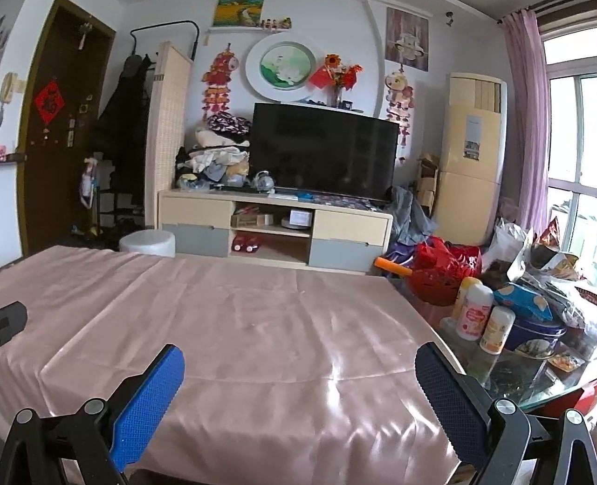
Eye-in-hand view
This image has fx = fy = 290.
> Could you estimate how far the point at x=255, y=149 is from the camera?
1.94 metres
> Could you estimate how far the point at x=328, y=475 is from the camera?
0.25 metres
> Could you estimate how far the point at x=442, y=412 is from the camera?
0.08 metres
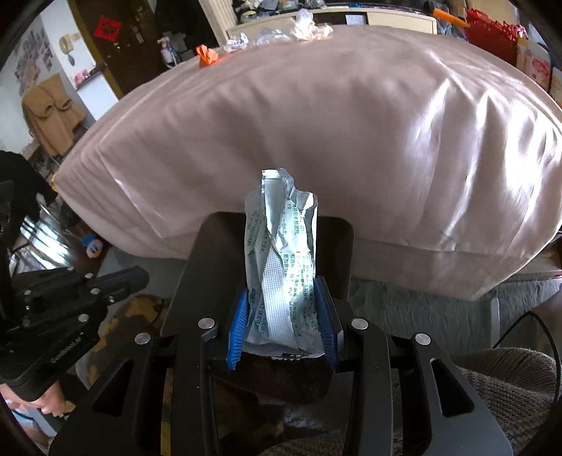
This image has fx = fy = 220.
> Could you estimate how far the point at x=357, y=326 is from the camera?
0.07 metres
> Could you estimate how far the point at x=440, y=127 is from the camera?
0.10 metres
> Could you estimate how far the point at x=294, y=257 is from the camera?
0.10 metres
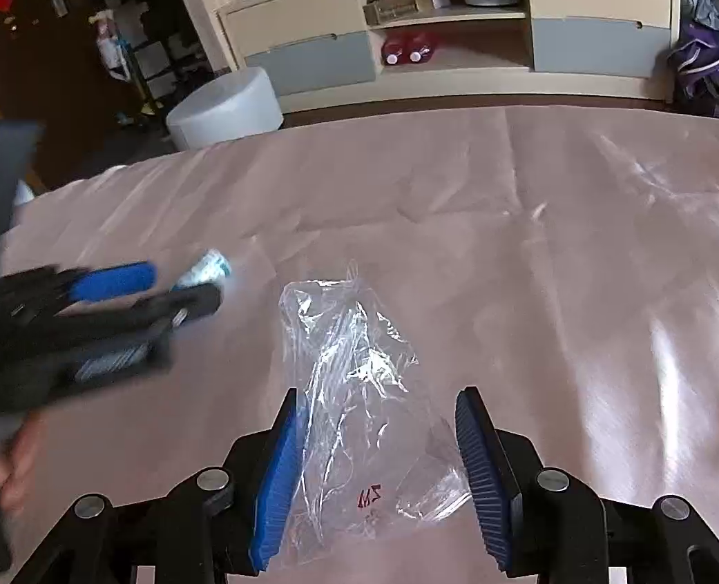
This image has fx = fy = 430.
> Could you estimate how far the point at x=581, y=273 is from the camera?
0.19 metres
> Could you estimate how far the point at x=423, y=160 is from the camera?
0.29 metres
> Could you estimate how far the point at x=461, y=257 is from the camera?
0.22 metres
